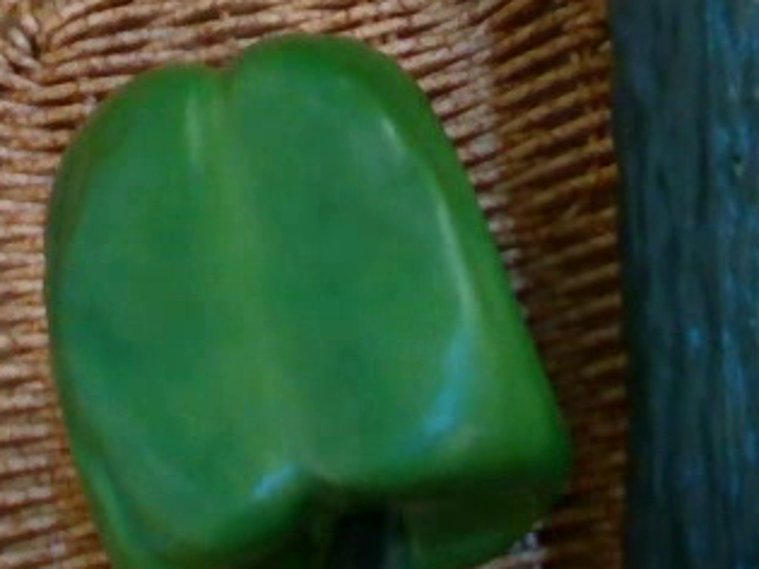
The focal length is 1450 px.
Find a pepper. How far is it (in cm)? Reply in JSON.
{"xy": [295, 348], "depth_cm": 19.6}
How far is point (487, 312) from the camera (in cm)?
19.9
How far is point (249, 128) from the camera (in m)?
0.208
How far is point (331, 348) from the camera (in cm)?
19.6
